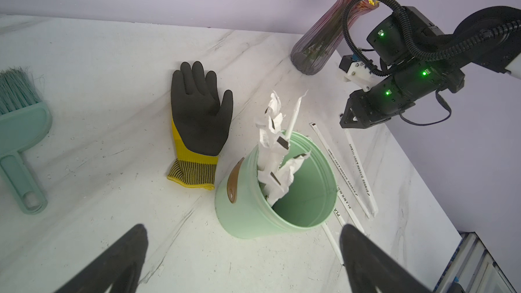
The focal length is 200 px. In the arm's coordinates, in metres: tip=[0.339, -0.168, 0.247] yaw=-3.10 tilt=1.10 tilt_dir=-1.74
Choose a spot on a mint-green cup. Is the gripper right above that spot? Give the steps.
Mint-green cup: pixel (248, 218)
Where the gripper would land: (184, 253)
Gap right in the picture: about 0.053 m
Gap up in the picture: about 0.030 m
Picture right, in the arm's axes = (cos(yaw), sin(yaw)) = (cos(-3.10), sin(-3.10)) = (-0.999, -0.042)
Picture up, in the arm's axes = (-sin(yaw), cos(yaw)) = (0.042, -0.999)
Move = gap right * picture right + gap up * picture up = 0.053 * (-0.999, -0.042) + 0.030 * (0.042, -0.999) = (-0.052, -0.032) m
Target = tip + move = (0.339, -0.168) + (-0.052, -0.032) = (0.287, -0.200) m
Distance to move = sqrt((-0.052)^2 + (-0.032)^2) = 0.061 m
Lined up (within 0.02 m)? 0.061 >= 0.02, so no
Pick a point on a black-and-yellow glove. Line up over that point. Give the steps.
Black-and-yellow glove: pixel (201, 119)
Where the gripper would land: (184, 253)
Gap right in the picture: about -0.005 m (measured in the arm's xy plane; from this camera angle, the point appears right of the landing spot)
Gap up in the picture: about 0.195 m
Picture right, in the arm's axes = (cos(yaw), sin(yaw)) = (cos(-3.10), sin(-3.10)) = (-0.999, -0.042)
Picture up, in the arm's axes = (-sin(yaw), cos(yaw)) = (0.042, -0.999)
Move = gap right * picture right + gap up * picture up = -0.005 * (-0.999, -0.042) + 0.195 * (0.042, -0.999) = (0.013, -0.195) m
Target = tip + move = (0.339, -0.168) + (0.013, -0.195) = (0.352, -0.363) m
Distance to move = sqrt(0.013^2 + (-0.195)^2) = 0.195 m
Lined up before the move (within 0.02 m)? 0.195 >= 0.02, so no
